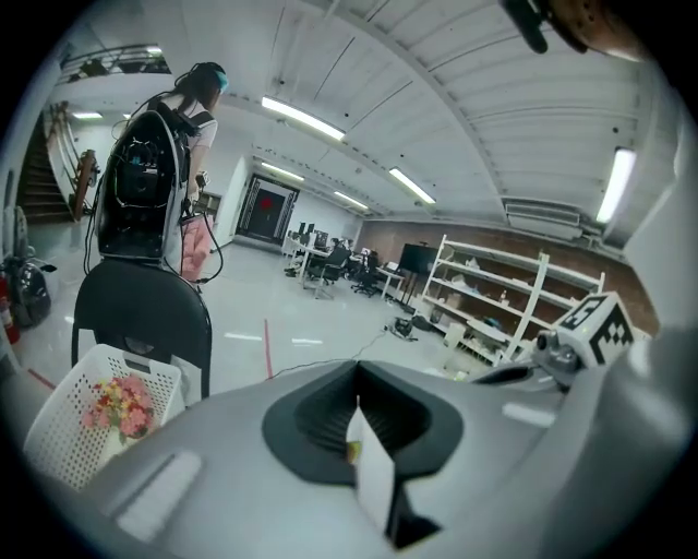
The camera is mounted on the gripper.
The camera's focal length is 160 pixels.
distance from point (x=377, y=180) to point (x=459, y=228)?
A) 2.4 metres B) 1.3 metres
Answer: A)
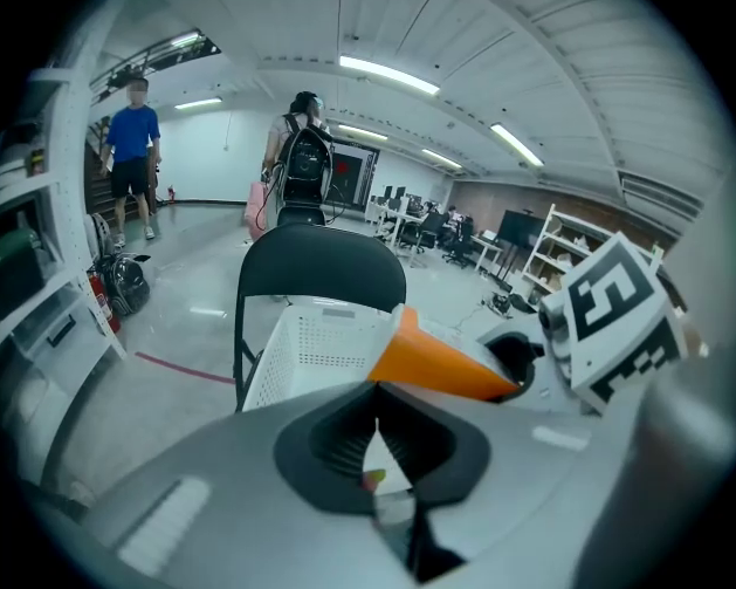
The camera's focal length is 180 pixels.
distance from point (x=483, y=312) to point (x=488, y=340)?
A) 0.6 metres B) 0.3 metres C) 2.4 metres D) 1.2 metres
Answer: C)
